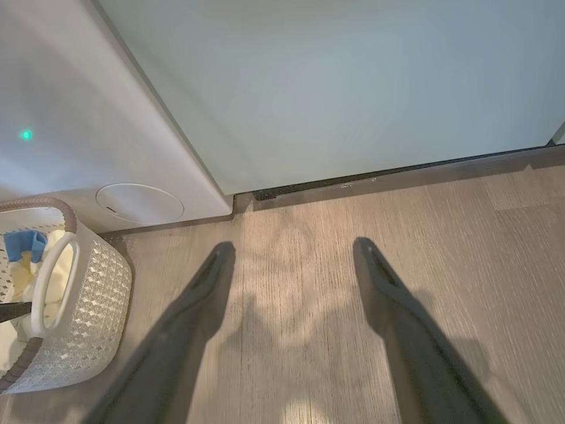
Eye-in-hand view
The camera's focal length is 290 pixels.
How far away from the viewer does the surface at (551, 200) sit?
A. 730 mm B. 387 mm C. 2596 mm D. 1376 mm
B
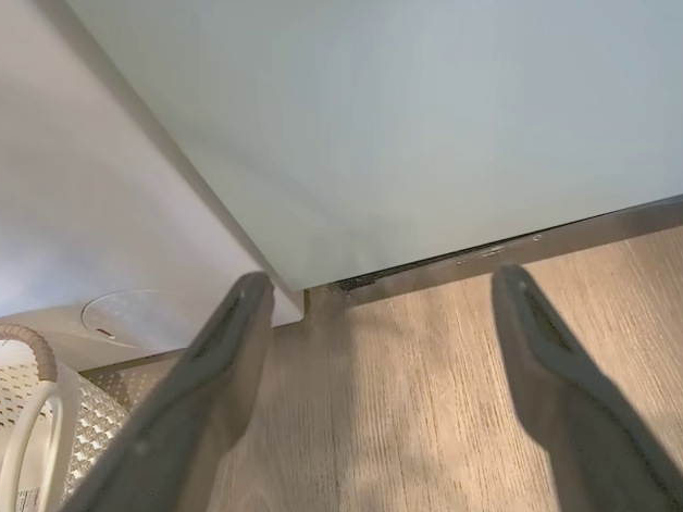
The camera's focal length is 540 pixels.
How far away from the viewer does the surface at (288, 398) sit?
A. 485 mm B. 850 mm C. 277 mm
A
